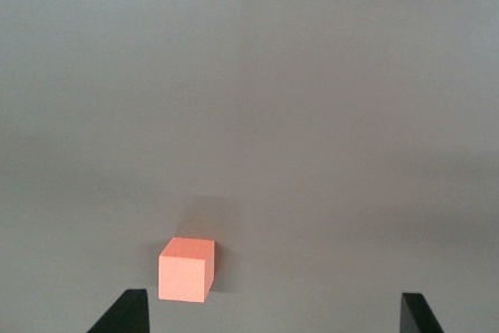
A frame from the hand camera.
> does the tool need to go right to center on the orange block
Nope.
> Is the gripper going to be short of the orange block even after moving 24 centimetres in the direction it points?
Yep.
